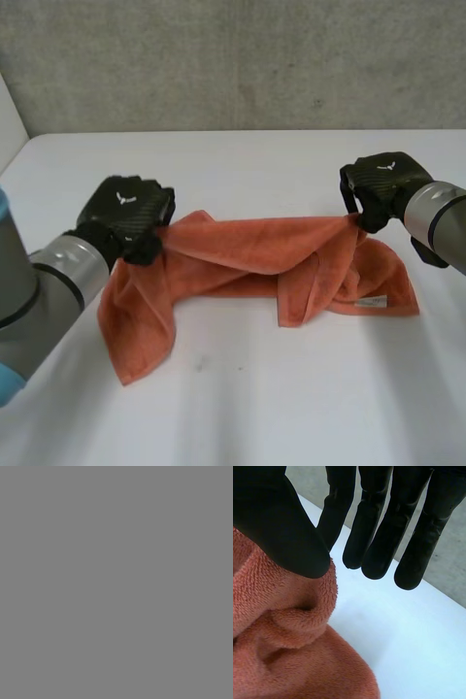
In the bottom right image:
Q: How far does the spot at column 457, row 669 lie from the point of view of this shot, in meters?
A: It's roughly 0.357 m from the lens.
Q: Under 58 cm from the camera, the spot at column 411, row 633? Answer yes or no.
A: yes
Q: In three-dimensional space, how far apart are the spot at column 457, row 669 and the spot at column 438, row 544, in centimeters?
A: roughly 34.1 cm
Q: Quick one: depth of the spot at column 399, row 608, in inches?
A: Depth: 16.7 in.
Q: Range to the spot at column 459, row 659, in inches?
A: It's roughly 14.7 in from the lens.
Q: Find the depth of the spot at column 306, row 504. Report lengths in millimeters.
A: Around 720 mm.
